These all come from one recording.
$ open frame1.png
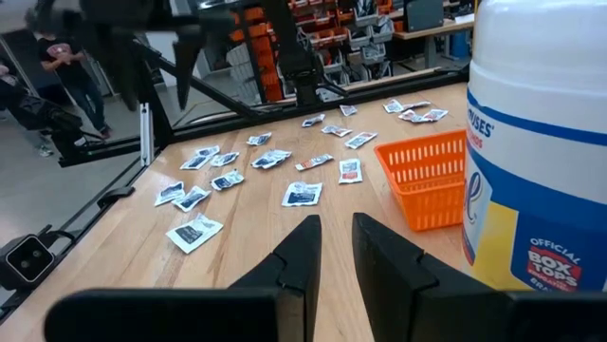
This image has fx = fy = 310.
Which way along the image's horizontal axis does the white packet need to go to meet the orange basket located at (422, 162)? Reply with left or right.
right
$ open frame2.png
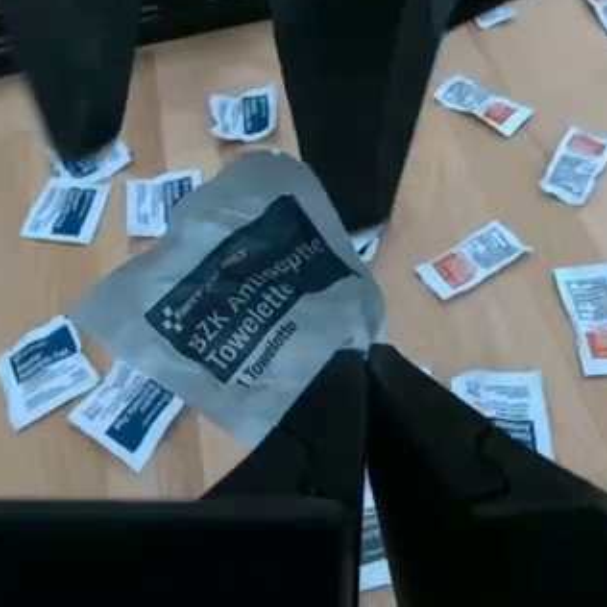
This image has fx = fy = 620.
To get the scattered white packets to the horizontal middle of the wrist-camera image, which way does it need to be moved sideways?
right
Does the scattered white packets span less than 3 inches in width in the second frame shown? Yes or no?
yes
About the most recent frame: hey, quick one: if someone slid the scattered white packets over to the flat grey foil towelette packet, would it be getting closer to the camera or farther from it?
closer
